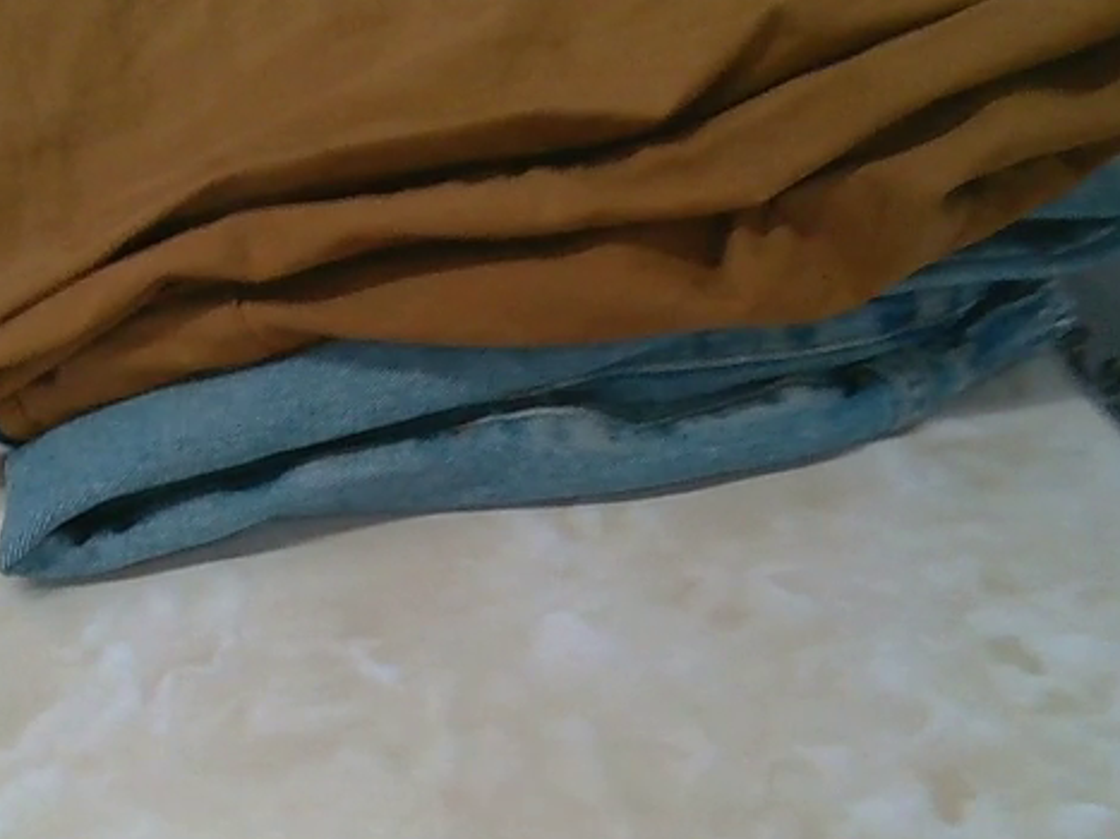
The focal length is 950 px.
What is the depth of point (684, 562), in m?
0.255
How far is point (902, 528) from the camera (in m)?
0.262
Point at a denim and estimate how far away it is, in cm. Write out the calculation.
Location: (536, 430)
Opposite edges: (2, 533), (1059, 295)
Span in the image = sqrt((1059 - 2)^2 + (533 - 295)^2) = 1083 px
Real span ≈ 32.3 cm
Depth = focal length * real span / span in the image = 950 * 32.3 / 1083 = 28.3 cm
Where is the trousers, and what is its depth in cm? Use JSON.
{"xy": [488, 168], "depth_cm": 25.2}
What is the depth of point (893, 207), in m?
0.232
